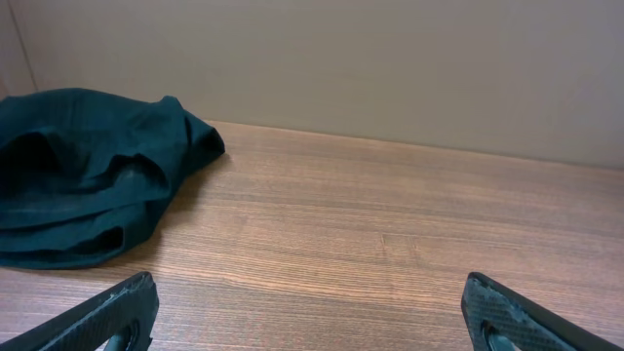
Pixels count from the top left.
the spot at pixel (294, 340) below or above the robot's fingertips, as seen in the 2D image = below
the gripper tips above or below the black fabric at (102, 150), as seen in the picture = below
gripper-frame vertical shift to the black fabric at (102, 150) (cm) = 7.0 down
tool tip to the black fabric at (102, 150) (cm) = 39.5
